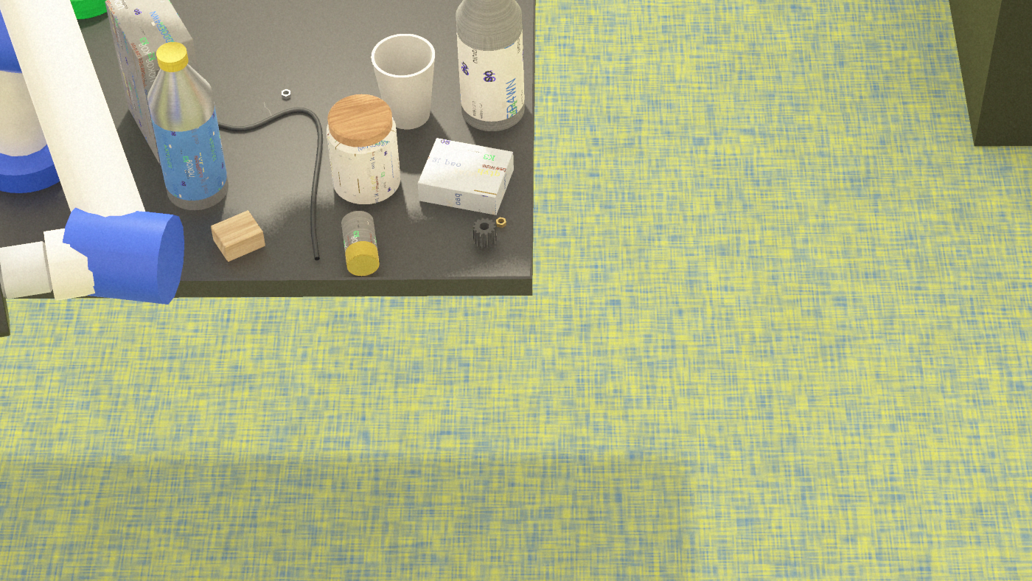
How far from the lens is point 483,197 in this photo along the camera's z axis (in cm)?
226.6

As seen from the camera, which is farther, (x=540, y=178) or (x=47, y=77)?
(x=540, y=178)

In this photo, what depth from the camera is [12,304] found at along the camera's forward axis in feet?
10.336

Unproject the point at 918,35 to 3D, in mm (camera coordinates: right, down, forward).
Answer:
(638, -403, 3473)

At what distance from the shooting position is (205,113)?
87.03 inches

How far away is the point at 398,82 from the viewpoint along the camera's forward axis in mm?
2304

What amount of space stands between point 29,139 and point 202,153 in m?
0.197

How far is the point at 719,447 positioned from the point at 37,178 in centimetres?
106.3

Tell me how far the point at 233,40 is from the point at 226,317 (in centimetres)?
73.5

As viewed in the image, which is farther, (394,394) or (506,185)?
(394,394)

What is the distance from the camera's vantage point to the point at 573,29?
3502mm

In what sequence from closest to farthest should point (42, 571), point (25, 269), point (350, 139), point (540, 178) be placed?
point (25, 269), point (350, 139), point (42, 571), point (540, 178)

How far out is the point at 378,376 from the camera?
9.996 feet

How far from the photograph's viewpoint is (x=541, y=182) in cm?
328.3

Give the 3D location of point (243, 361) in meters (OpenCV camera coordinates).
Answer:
(-0.381, 0.100, 3.070)

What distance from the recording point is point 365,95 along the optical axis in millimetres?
2260

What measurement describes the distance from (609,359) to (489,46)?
87.5 cm
